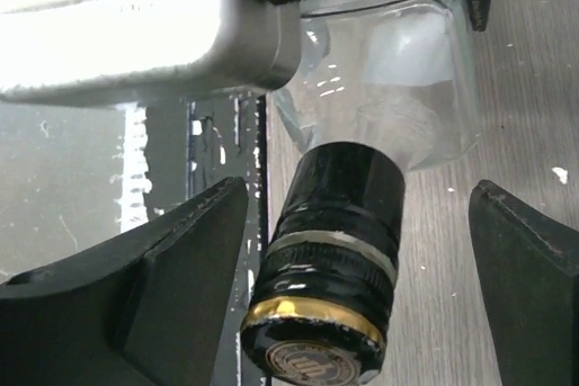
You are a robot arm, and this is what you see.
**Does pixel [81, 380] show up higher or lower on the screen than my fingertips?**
lower

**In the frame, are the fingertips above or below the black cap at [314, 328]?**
above

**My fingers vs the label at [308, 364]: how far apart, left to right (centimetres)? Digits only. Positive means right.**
-0.9

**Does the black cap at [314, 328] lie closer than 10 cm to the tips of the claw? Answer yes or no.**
yes

